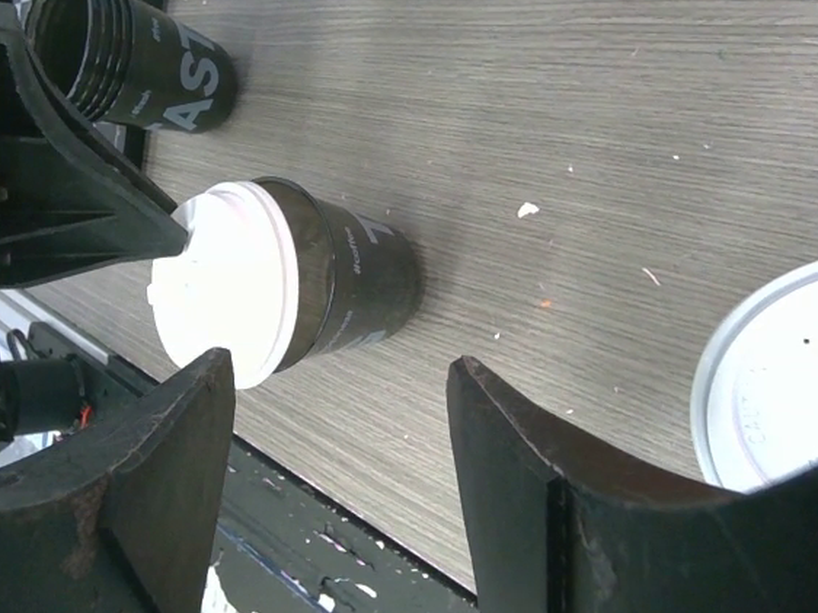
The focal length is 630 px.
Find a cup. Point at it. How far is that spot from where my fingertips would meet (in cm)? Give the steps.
Where the fingertips would meet: at (339, 368), depth: about 14.9 cm
Cup: at (293, 280), depth: about 24.7 cm
Forward = object depth - fingertip depth = 24.7 - 14.9 = 9.8 cm
Right of the fingertips: about -2.0 cm
Down from the fingertips: about -2.3 cm
Distance = sqrt(forward^2 + right^2 + down^2) = sqrt(9.8^2 + (-2.0)^2 + (-2.3)^2) = 10.3 cm
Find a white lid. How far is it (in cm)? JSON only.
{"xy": [224, 290], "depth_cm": 26.4}
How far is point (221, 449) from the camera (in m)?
0.136
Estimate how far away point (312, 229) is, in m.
0.257
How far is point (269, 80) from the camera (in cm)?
41.9
